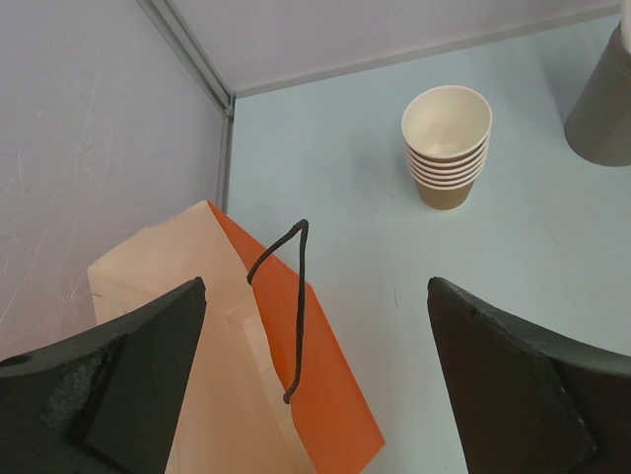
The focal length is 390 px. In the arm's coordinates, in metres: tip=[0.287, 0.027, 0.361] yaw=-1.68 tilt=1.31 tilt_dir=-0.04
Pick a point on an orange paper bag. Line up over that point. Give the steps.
Orange paper bag: pixel (254, 348)
Going straight down, the gripper lands at: (396, 369)
Error right in the picture ≈ -0.181 m
Error up in the picture ≈ 0.033 m
Picture right, in the arm's axes = (cos(yaw), sin(yaw)) = (cos(-1.68), sin(-1.68)) = (-0.109, -0.994)
Picture up, in the arm's axes = (-sin(yaw), cos(yaw)) = (0.994, -0.109)
Move = error right · picture right + error up · picture up = -0.181 · (-0.109, -0.994) + 0.033 · (0.994, -0.109) = (0.053, 0.176) m
Goal = tip + move = (0.287, 0.027) + (0.053, 0.176) = (0.340, 0.203) m
Length of the move = √(0.053² + 0.176²) = 0.184 m
Lined up to begin with (within 0.02 m)? 0.184 ≥ 0.02, so no
